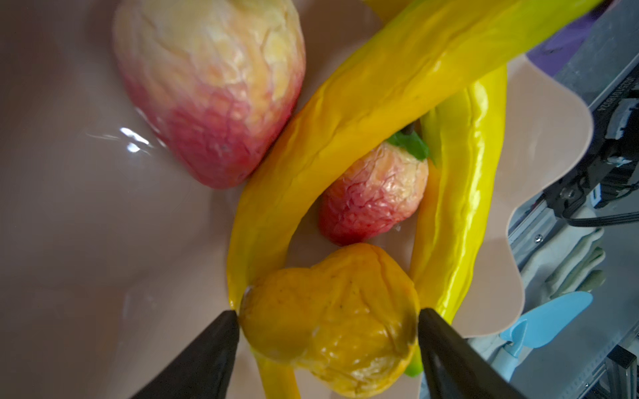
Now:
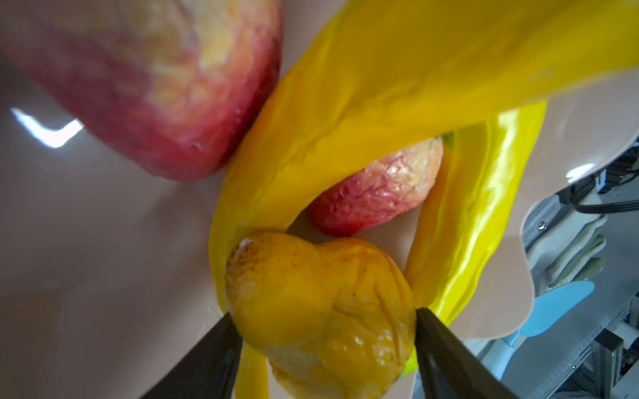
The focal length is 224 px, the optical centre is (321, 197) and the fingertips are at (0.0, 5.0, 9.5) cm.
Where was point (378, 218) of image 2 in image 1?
[379, 227]
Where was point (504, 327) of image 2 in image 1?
[499, 325]
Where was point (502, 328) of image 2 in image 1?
[498, 325]
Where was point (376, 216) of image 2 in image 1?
[376, 225]
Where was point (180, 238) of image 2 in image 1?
[217, 241]
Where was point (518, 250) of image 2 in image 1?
[506, 251]
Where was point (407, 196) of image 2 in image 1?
[401, 206]
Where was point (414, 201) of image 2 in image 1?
[406, 211]
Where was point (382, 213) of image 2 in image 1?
[381, 222]
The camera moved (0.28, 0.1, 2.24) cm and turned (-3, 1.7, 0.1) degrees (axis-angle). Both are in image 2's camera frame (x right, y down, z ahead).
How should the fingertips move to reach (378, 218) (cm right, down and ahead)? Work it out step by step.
Same point in image 1: (379, 227)
Lens distortion: small
With the camera's turn undone = (379, 227) rotated by (3, -1.7, -0.1) degrees = (372, 215)
Parallax in x = 372 - 378 = -6 px, too small to triangulate
Depth ≈ 9.2 cm
Right of the camera = (x - centre x) · depth / focal length = (378 - 321) · 9.2 / 224 = 2.3 cm
Down from the camera = (y - centre y) · depth / focal length = (218 - 197) · 9.2 / 224 = 0.9 cm
Offset = (right, down, depth) - fingertips = (2.3, 0.9, 9.2) - (0.0, 5.0, 9.5) = (2.3, -4.1, -0.3) cm
Between the fingers? no
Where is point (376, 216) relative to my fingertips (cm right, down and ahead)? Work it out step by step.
Same point in image 1: (376, 225)
Lens distortion: small
With the camera's turn undone = (376, 225) rotated by (3, -1.7, -0.1) degrees = (369, 213)
Parallax in x = 369 - 376 = -7 px, too small to triangulate
Depth ≈ 9.1 cm
Right of the camera = (x - centre x) · depth / focal length = (376 - 321) · 9.1 / 224 = 2.2 cm
Down from the camera = (y - centre y) · depth / focal length = (216 - 197) · 9.1 / 224 = 0.8 cm
Offset = (right, down, depth) - fingertips = (2.2, 0.8, 9.1) - (0.0, 5.0, 9.5) = (2.2, -4.2, -0.4) cm
Between the fingers? no
